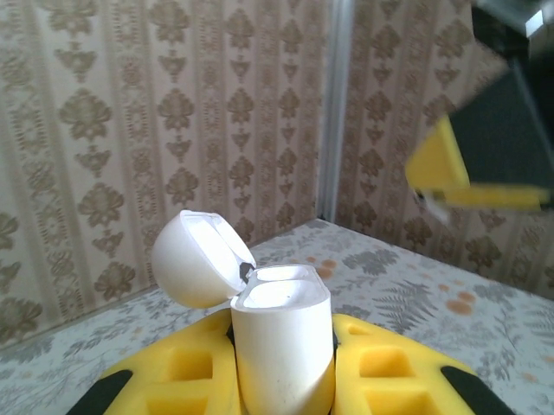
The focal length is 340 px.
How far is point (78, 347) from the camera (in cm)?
45.4
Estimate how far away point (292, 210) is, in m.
0.874
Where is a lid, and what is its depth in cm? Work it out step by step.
Position in the image: (202, 263)
Edge pixels: (167, 225), (232, 296)
Size in the image = sqrt((232 - 167)^2 + (296 - 225)^2) = 96 px
True size ≈ 2.1 cm
Depth = focal length * true size / size in the image = 340 * 2.1 / 96 = 7.4 cm
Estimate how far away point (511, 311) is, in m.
0.551
